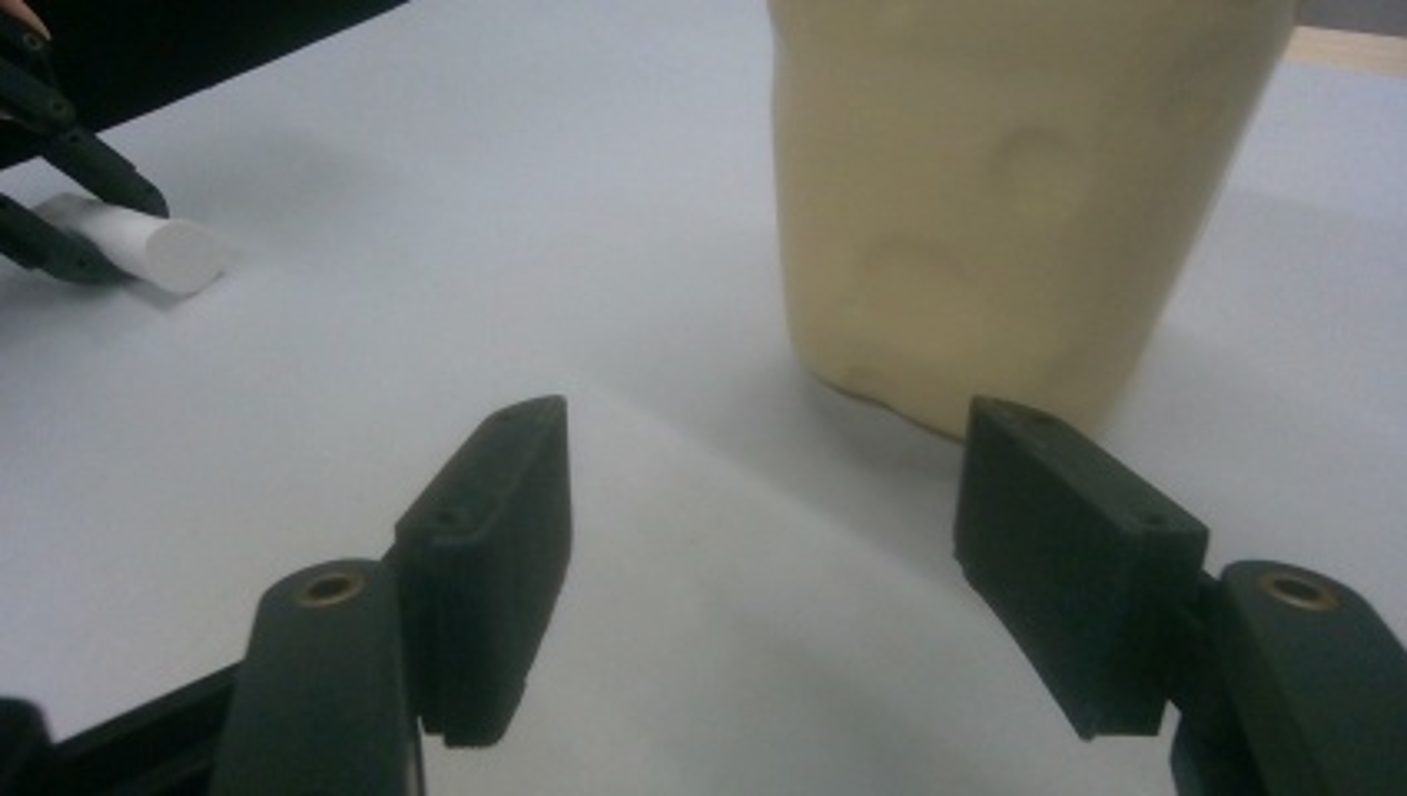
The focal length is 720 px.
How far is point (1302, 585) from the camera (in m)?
0.064
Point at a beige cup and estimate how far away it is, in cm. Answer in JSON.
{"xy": [1010, 131], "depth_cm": 11.7}
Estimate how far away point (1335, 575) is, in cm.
14.9
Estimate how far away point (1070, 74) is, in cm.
10.7
